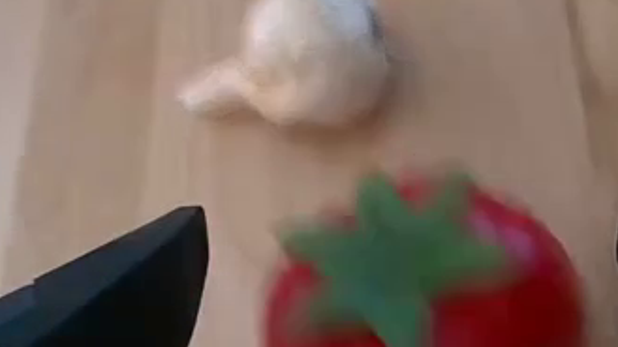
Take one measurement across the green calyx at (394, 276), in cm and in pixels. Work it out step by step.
Real size ≈ 3.6 cm
Edges: (319, 331), (465, 227)
Apparent size = √((465 - 319)² + (331 - 227)²) = 179 px
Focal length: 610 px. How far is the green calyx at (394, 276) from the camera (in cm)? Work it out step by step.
Distance = focal length · real size / apparent size = 610 · 3.6 / 179 = 12.3 cm
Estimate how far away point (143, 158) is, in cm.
20.1
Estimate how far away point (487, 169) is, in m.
0.179
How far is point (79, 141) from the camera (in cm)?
20.8
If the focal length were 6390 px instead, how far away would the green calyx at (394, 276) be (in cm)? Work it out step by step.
Distance = focal length · real size / apparent size = 6390 · 3.6 / 179 = 128.5 cm
